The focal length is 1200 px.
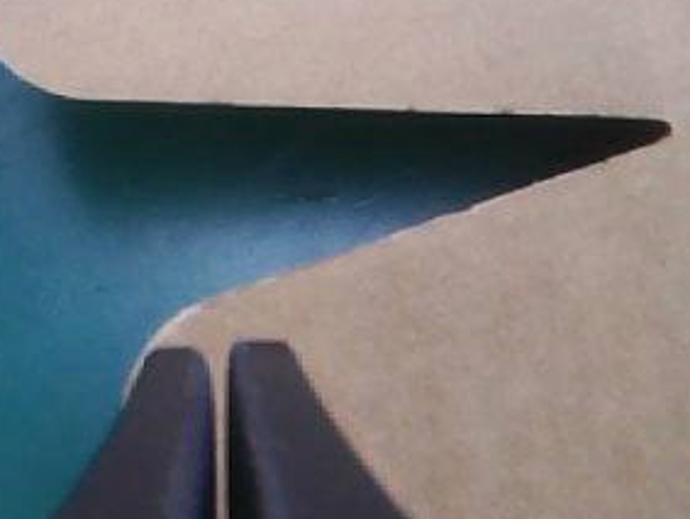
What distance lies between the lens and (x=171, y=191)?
22.6cm

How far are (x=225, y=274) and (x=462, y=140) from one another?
51mm

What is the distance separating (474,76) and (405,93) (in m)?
0.01

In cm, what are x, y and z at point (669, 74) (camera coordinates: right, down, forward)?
(5.5, -3.2, 21.4)

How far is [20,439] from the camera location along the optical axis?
0.715ft

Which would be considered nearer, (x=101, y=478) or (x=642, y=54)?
(x=101, y=478)

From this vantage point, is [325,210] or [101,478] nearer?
[101,478]

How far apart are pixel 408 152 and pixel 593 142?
0.03m

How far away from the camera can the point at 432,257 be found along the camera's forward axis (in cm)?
19.5

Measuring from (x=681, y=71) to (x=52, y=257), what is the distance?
4.61 inches

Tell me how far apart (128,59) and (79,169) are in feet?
0.13

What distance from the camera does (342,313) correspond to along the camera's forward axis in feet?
0.63

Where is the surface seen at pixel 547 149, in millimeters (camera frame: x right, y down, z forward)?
(38, -21, 232)

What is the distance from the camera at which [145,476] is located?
0.09 meters

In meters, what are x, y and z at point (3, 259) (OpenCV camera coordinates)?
(-0.064, 0.000, 0.222)

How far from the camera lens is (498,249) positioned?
0.646 feet

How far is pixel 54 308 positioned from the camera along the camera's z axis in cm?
22.2

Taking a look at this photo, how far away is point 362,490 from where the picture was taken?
0.09 meters

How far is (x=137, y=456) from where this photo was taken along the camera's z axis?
94 mm

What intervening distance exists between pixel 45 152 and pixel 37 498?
0.06 metres
